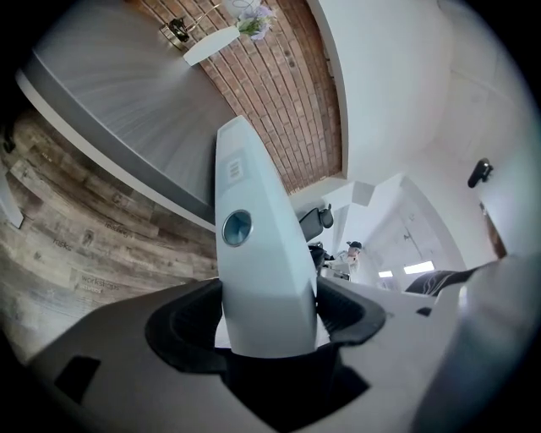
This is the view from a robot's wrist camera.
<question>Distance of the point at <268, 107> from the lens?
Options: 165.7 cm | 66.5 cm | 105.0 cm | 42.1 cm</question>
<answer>66.5 cm</answer>
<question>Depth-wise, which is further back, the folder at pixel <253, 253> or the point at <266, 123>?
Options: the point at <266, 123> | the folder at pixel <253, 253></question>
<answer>the point at <266, 123></answer>
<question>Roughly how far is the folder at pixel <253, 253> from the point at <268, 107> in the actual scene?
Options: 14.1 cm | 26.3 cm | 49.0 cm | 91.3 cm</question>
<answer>91.3 cm</answer>
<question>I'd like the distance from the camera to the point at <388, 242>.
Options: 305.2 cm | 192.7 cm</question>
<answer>305.2 cm</answer>
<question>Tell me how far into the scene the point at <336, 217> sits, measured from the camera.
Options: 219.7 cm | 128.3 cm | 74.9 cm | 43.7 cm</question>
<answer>219.7 cm</answer>
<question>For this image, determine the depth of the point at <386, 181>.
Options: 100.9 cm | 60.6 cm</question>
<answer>100.9 cm</answer>
